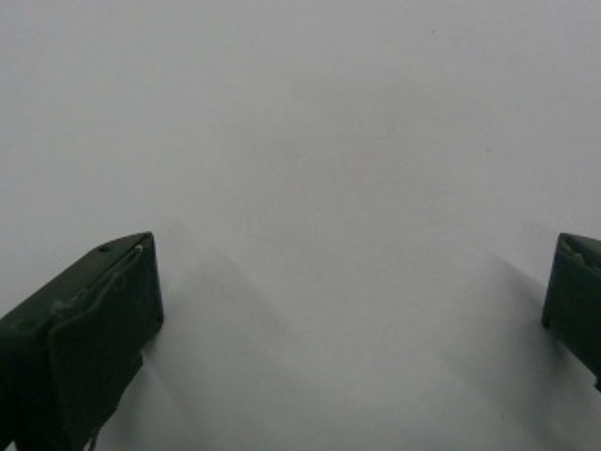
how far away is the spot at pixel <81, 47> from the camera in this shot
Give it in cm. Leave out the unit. 14.7
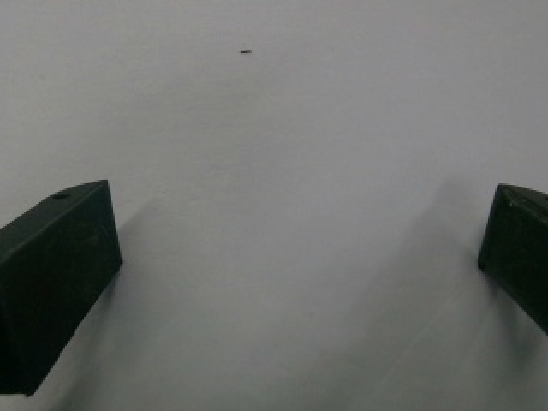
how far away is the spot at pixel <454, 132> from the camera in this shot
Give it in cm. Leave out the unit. 11.6
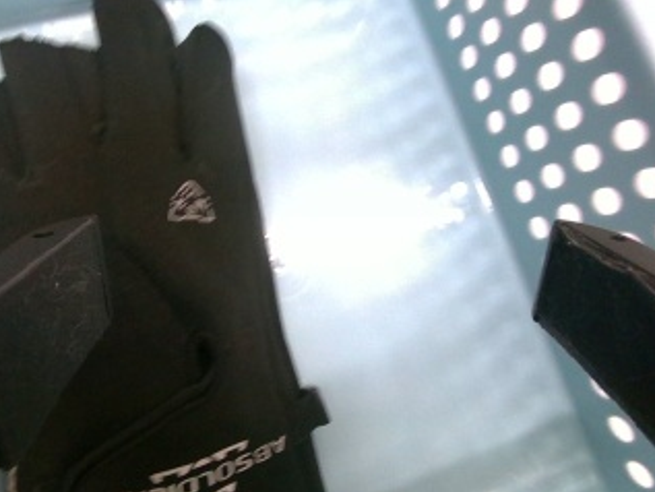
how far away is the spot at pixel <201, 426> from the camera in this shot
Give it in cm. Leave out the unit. 12.4
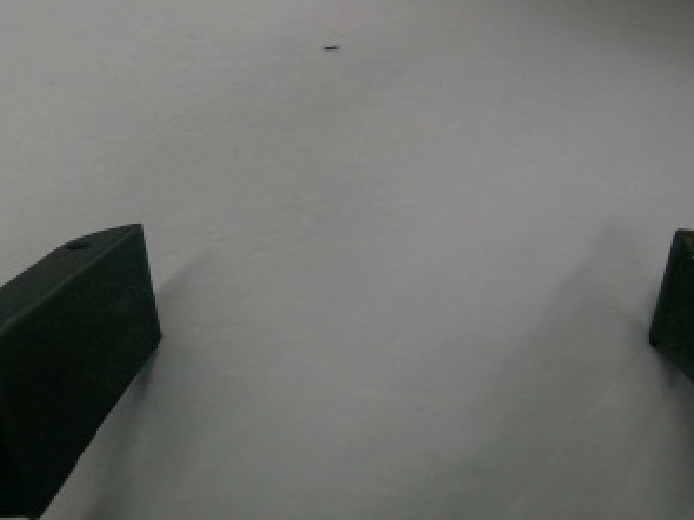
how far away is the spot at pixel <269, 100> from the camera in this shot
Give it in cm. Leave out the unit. 12.2
